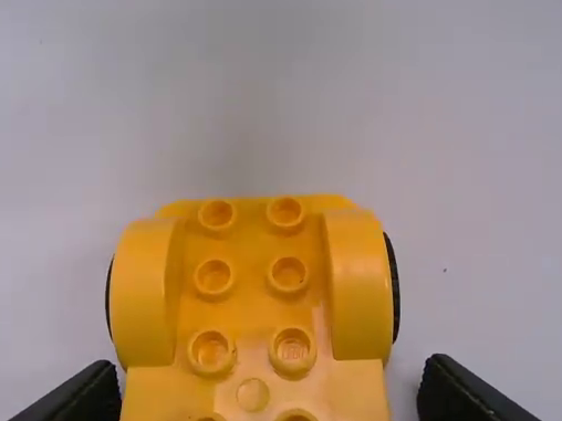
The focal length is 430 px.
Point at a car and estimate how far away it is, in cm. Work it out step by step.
Position in the image: (250, 326)
Edges: (112, 340), (393, 340)
Size in the image = 393 - 112 = 281 px
Actual size ≈ 5.0 cm
Depth = focal length × actual size / size in the image = 430 × 5.0 / 281 = 7.7 cm
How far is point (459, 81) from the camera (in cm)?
15.6
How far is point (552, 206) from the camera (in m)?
0.125
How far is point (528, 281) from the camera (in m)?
0.113
